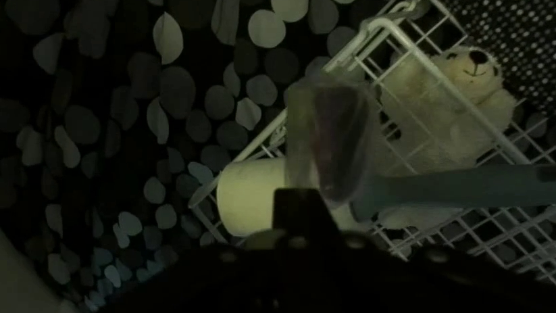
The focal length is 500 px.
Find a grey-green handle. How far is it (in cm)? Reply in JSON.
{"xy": [490, 186], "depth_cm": 30.0}
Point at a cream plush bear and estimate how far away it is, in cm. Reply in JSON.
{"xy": [442, 142], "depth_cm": 47.3}
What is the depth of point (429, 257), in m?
0.120
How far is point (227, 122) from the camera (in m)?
0.816
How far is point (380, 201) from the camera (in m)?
0.337
